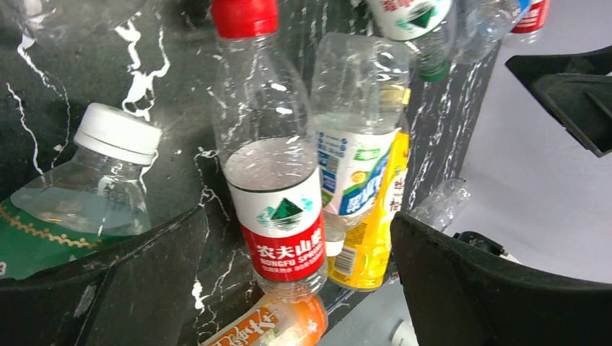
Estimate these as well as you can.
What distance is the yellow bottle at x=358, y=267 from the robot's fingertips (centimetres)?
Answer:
20.1 centimeters
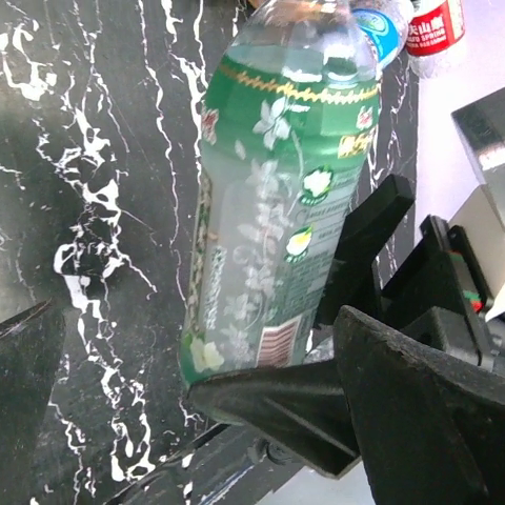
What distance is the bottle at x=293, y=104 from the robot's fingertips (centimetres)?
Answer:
7.3 centimeters
